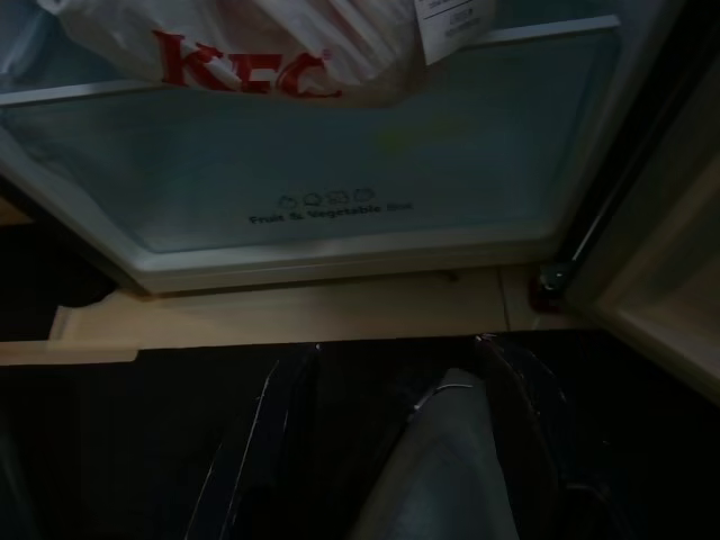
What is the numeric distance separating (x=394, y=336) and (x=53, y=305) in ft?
1.53

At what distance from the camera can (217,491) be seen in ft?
0.21

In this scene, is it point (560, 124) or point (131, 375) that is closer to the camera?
point (560, 124)

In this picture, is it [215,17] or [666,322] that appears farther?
[666,322]

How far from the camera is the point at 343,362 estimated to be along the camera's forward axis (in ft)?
1.73

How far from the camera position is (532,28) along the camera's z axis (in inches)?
11.60

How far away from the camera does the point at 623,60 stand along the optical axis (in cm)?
30.1

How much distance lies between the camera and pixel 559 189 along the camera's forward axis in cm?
43.3

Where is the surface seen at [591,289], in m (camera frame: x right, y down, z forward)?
(0.223, 0.023, 0.428)

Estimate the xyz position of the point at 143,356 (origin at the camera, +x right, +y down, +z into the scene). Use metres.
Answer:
(-0.268, 0.113, 0.566)

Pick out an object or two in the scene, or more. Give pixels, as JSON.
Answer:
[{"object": "crisper drawer", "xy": [326, 170]}]

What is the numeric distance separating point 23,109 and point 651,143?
0.44m

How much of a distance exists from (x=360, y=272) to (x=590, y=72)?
31.1cm

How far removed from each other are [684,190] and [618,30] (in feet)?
0.37

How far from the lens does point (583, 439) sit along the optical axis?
0.232ft

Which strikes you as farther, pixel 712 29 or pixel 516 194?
pixel 516 194

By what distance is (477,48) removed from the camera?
0.970ft

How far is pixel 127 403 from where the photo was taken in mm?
539
